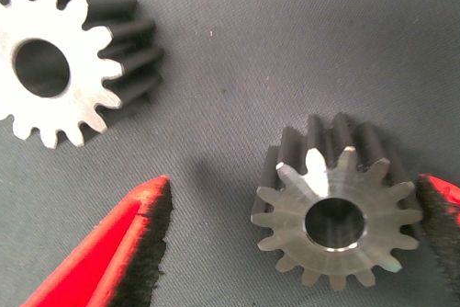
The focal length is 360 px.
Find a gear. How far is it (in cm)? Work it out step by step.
Location: (335, 217)
Endpoints: (281, 142), (373, 266)
Size in the image = sqrt((373 - 281)^2 + (266 - 142)^2) = 154 px
Real size ≈ 3.8 cm
Depth = focal length * real size / size in the image = 360 * 3.8 / 154 = 8.9 cm
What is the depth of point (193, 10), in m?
0.10
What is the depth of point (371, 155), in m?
0.08
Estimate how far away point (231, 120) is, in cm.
10.6
